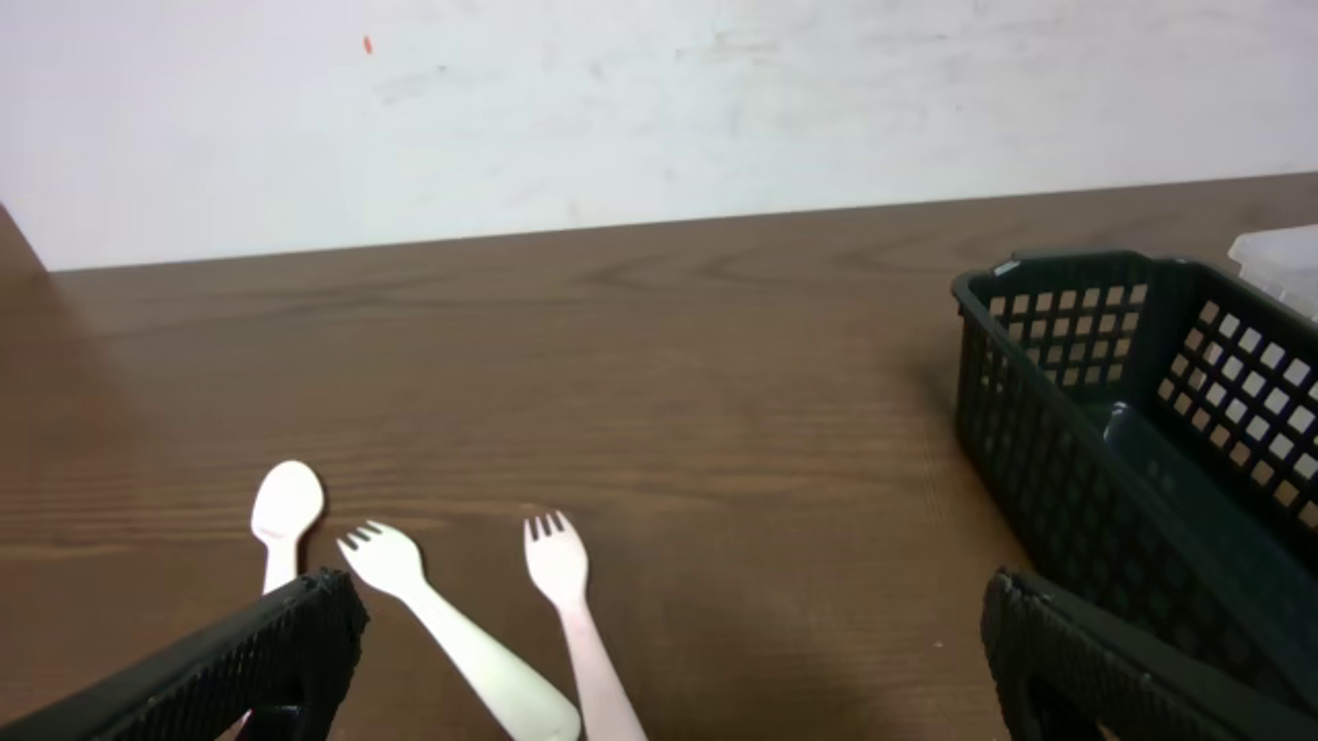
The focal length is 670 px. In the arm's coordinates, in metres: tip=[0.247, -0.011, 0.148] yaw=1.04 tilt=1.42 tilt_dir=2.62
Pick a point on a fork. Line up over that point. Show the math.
Fork: pixel (532, 711)
Where the gripper would land: below the picture
Gap right in the picture ≈ -0.056 m
Gap up in the picture ≈ 0.070 m
Picture right, in the arm's axes = (cos(yaw), sin(yaw)) = (cos(1.04), sin(1.04)) = (0.506, 0.862)
Picture up, in the arm's axes = (-sin(yaw), cos(yaw)) = (-0.862, 0.506)
Move = gap right * picture right + gap up * picture up = -0.056 * (0.506, 0.862) + 0.070 * (-0.862, 0.506) = (-0.089, -0.013) m
Target = tip + move = (0.247, -0.011) + (-0.089, -0.013) = (0.158, -0.024) m
Length of the move = sqrt((-0.089)^2 + (-0.013)^2) = 0.090 m
Lined up before moving (within 0.02 m)? 0.090 >= 0.02, so no
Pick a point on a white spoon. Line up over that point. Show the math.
White spoon: pixel (291, 497)
Where the gripper would land: below the picture
Gap right in the picture ≈ -0.198 m
Gap up in the picture ≈ 0.184 m
Picture right, in the arm's axes = (cos(yaw), sin(yaw)) = (cos(1.04), sin(1.04)) = (0.506, 0.862)
Picture up, in the arm's axes = (-sin(yaw), cos(yaw)) = (-0.862, 0.506)
Move = gap right * picture right + gap up * picture up = -0.198 * (0.506, 0.862) + 0.184 * (-0.862, 0.506) = (-0.259, -0.078) m
Target = tip + move = (0.247, -0.011) + (-0.259, -0.078) = (-0.012, -0.089) m
Length of the move = sqrt((-0.259)^2 + (-0.078)^2) = 0.270 m
Lined up before moving (within 0.02 m)? 0.270 >= 0.02, so no
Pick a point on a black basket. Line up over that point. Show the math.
Black basket: pixel (1137, 392)
Where the gripper would land: below the picture
Gap right in the picture ≈ 0.242 m
Gap up in the picture ≈ 0.221 m
Picture right, in the arm's axes = (cos(yaw), sin(yaw)) = (cos(1.04), sin(1.04)) = (0.506, 0.862)
Picture up, in the arm's axes = (-sin(yaw), cos(yaw)) = (-0.862, 0.506)
Move = gap right * picture right + gap up * picture up = 0.242 * (0.506, 0.862) + 0.221 * (-0.862, 0.506) = (-0.068, 0.320) m
Target = tip + move = (0.247, -0.011) + (-0.068, 0.320) = (0.179, 0.309) m
Length of the move = sqrt((-0.068)^2 + 0.320^2) = 0.327 m
Lined up before moving (within 0.02 m)? 0.327 >= 0.02, so no
